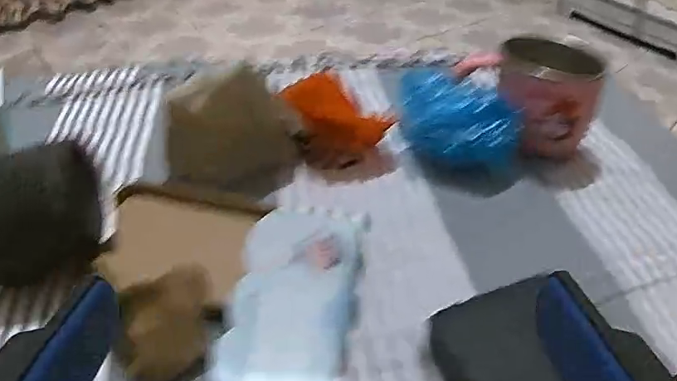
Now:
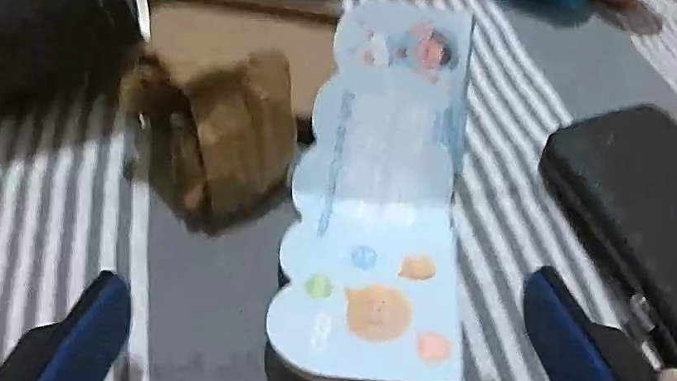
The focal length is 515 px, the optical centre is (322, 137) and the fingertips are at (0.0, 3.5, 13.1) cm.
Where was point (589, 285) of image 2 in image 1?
out of view
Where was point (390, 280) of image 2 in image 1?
out of view
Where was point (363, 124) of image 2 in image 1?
[267, 314]
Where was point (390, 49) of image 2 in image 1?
[290, 253]
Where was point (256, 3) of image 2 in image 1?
[201, 198]
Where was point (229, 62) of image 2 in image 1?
[149, 279]
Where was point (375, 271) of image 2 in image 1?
out of view
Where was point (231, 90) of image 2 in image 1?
[151, 300]
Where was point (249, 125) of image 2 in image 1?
[166, 323]
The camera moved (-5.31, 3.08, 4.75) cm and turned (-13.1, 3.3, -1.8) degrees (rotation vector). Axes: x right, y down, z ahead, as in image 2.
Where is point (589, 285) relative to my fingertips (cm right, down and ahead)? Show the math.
In image 1: out of view, so can't triangulate
Depth ≈ 15.1 cm
Right of the camera ≈ 9.0 cm
Down from the camera ≈ 5.0 cm
Offset = (right, down, depth) − fingertips = (9.0, 5.0, 15.1) − (0.0, 3.5, 13.1) = (9.0, 1.5, 2.0) cm
If I closed now, would that point be between the fingertips? no
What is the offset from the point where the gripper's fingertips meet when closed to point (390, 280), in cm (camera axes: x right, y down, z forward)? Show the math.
In image 1: out of view, so can't triangulate
Depth ≈ 13.8 cm
Right of the camera ≈ 1.9 cm
Down from the camera ≈ 4.0 cm
Offset = (right, down, depth) − fingertips = (1.9, 4.0, 13.8) − (0.0, 3.5, 13.1) = (1.9, 0.5, 0.7) cm
If I closed now, would that point be between the fingertips? maybe
